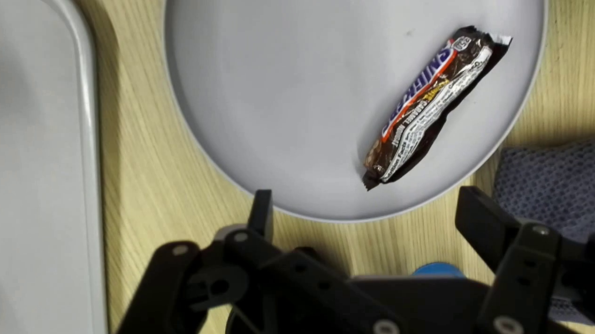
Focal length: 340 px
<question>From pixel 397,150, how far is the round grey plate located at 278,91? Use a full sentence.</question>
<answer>The 3D distance between pixel 397,150 and the round grey plate located at 278,91 comes to 10cm.</answer>
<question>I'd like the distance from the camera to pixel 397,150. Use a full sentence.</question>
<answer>In camera coordinates, pixel 397,150 has a depth of 25cm.</answer>
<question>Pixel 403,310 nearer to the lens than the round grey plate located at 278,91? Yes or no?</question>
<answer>yes</answer>
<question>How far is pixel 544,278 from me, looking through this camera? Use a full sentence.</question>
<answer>Pixel 544,278 sits 8cm from the camera.</answer>
